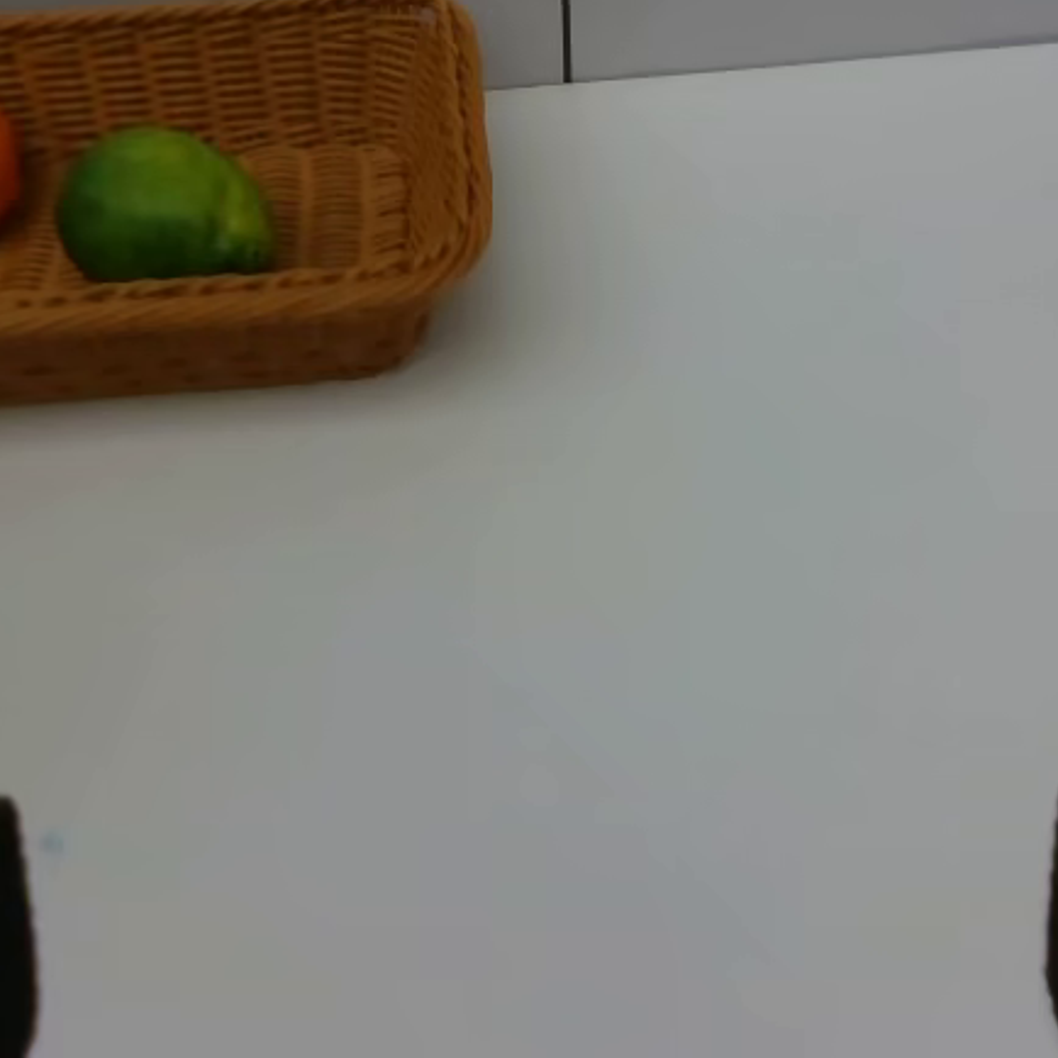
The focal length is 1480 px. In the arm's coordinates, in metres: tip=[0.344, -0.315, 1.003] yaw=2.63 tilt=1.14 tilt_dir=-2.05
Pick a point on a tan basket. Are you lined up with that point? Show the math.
Tan basket: pixel (371, 318)
Spot straight below the gripper: below the image
Gap right in the image ≈ -0.050 m
Gap up in the image ≈ 0.343 m
Image right, in the arm's axes = (cos(yaw), sin(yaw)) = (cos(2.63), sin(2.63)) = (-0.872, 0.490)
Image up, in the arm's axes = (-sin(yaw), cos(yaw)) = (-0.490, -0.872)
Move = gap right · image right + gap up · image up = -0.050 · (-0.872, 0.490) + 0.343 · (-0.490, -0.872) = (-0.124, -0.324) m
Goal = tip + move = (0.344, -0.315) + (-0.124, -0.324) = (0.220, -0.639) m
Distance to move = √((-0.124)² + (-0.324)²) = 0.347 m
Lined up (within 0.02 m)? 0.347 ≥ 0.02, so no
